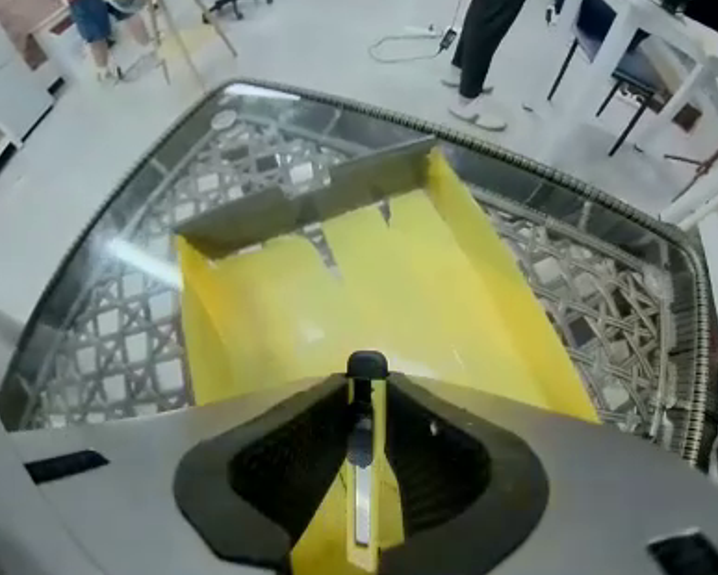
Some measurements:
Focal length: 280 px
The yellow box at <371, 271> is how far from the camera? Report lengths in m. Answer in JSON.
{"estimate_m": 0.207}
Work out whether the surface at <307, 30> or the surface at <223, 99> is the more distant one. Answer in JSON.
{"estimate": "surface at <307, 30>"}
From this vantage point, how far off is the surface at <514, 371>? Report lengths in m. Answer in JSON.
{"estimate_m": 0.184}
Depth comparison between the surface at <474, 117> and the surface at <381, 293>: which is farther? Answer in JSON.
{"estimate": "surface at <474, 117>"}
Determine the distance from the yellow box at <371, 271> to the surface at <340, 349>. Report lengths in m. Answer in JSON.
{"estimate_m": 0.061}
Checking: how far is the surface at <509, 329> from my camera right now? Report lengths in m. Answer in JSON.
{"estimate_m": 0.189}
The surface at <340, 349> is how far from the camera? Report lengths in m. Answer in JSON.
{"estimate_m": 0.195}
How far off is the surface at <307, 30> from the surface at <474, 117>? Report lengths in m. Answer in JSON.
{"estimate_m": 1.469}
